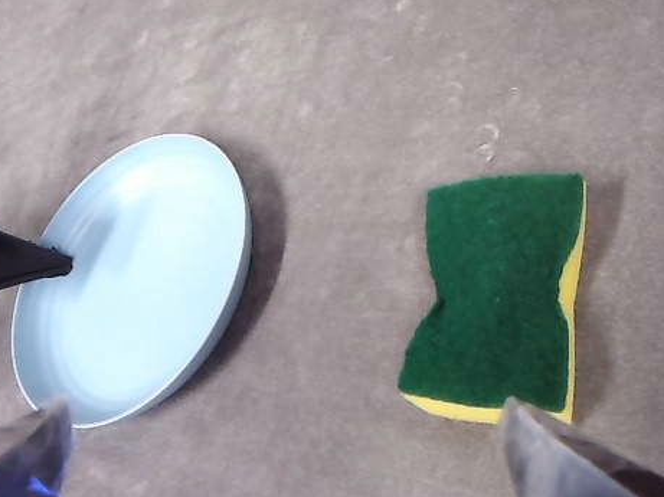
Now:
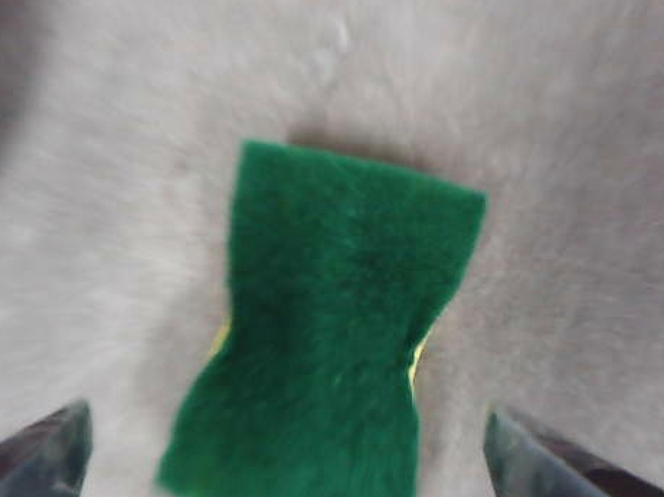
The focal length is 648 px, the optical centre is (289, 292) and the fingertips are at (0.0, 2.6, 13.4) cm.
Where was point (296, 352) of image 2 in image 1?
[471, 295]
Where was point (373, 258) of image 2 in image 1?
[510, 227]
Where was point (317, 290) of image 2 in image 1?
[478, 256]
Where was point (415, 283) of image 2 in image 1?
[543, 236]
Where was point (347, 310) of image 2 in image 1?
[499, 262]
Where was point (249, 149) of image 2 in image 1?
[430, 193]
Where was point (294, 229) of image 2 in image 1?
[458, 225]
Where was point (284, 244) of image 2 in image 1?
[454, 235]
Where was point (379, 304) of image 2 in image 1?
[520, 254]
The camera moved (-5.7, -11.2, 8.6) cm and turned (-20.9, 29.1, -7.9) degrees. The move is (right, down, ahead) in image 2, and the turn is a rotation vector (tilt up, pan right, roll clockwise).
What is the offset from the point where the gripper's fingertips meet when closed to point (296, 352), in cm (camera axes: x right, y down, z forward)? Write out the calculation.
In image 1: (471, 295)
Lens distortion: small
Corrected for the turn = (471, 295) rotated by (20.9, -29.1, 7.9) degrees = (148, 48)
Disparity in y = 48 - 352 = -304 px
Pixels from centre = 48 - 292 = -244 px
Depth = (focal length * move down - pixels from centre * move ahead) / disparity = (648 * (-11.2) - (-244) * 8.6) / (-304) = (-7257.6 - (-2098.4)) / (-304) = -5159.2 / (-304) = 17.0 cm
Right of the camera = (x - centre x) * depth / focal length = (296 - 289) * 17.0 / 648 = 0.2 cm
Down from the camera = (y - centre y) * depth / focal length = (352 - 292) * 17.0 / 648 = 1.6 cm
Offset = (right, down, depth) - fingertips = (0.2, 1.6, 17.0) - (0.0, 2.6, 13.4) = (0.2, -1.0, 3.6) cm
Between the fingers? no
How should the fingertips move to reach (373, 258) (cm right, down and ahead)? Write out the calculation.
In image 1: (510, 227)
Lens distortion: small
Corrected for the turn = (510, 227) rotated by (20.9, -29.1, 7.9) degrees = (199, -17)
Disparity in y = -17 - 258 = -275 px
Pixels from centre = -17 - 292 = -309 px
Depth = (focal length * move down - pixels from centre * move ahead) / disparity = (648 * (-11.2) - (-309) * 8.6) / (-275) = (-7257.6 - (-2657.4)) / (-275) = -4600.2 / (-275) = 16.7 cm
Right of the camera = (x - centre x) * depth / focal length = (373 - 289) * 16.7 / 648 = 2.2 cm
Down from the camera = (y - centre y) * depth / focal length = (258 - 292) * 16.7 / 648 = -0.9 cm
Offset = (right, down, depth) - fingertips = (2.2, -0.9, 16.7) - (0.0, 2.6, 13.4) = (2.2, -3.5, 3.3) cm
Between the fingers? no
